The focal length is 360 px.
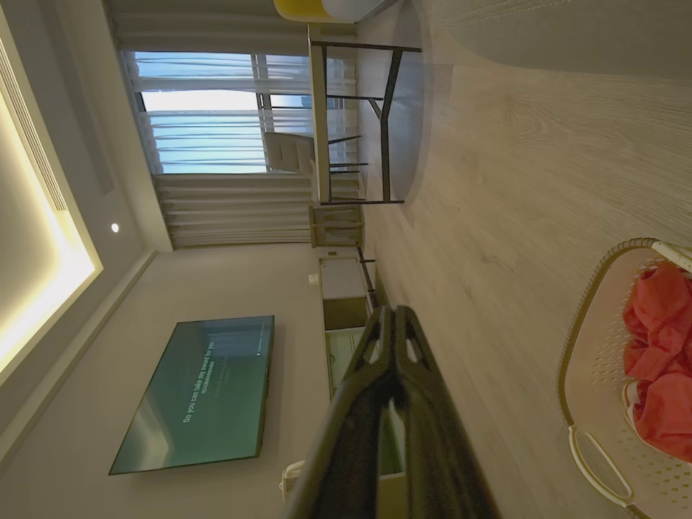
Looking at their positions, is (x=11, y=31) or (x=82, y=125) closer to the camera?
(x=11, y=31)

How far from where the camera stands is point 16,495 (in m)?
2.169

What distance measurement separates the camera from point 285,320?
131.64 inches

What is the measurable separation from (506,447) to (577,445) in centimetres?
61.4

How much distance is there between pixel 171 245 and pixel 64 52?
2089 millimetres

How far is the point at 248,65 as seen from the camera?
3715 millimetres

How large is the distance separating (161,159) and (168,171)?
133 mm

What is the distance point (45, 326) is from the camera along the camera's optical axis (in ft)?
9.802

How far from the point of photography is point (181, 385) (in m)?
2.705

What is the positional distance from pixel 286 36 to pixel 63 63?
6.337 feet

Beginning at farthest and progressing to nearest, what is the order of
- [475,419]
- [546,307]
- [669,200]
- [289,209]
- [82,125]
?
1. [289,209]
2. [82,125]
3. [475,419]
4. [546,307]
5. [669,200]

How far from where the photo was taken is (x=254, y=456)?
2.216 m

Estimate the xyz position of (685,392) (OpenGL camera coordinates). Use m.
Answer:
(0.383, -0.152, -0.351)

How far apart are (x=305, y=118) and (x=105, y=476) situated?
3475 millimetres

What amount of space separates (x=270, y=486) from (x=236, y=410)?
22.29 inches

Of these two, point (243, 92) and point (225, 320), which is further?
point (243, 92)

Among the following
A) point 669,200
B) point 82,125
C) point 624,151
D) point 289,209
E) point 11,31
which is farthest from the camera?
point 289,209

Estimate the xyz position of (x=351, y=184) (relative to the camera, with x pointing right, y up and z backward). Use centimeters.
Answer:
(6.9, 82.3, -390.6)

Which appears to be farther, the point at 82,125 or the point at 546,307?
the point at 82,125

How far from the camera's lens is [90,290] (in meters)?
3.558

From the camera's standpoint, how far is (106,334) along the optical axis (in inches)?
131.28

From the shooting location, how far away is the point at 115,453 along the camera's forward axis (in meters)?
2.361

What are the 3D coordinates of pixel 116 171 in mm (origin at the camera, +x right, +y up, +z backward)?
(-2388, 921, -4022)
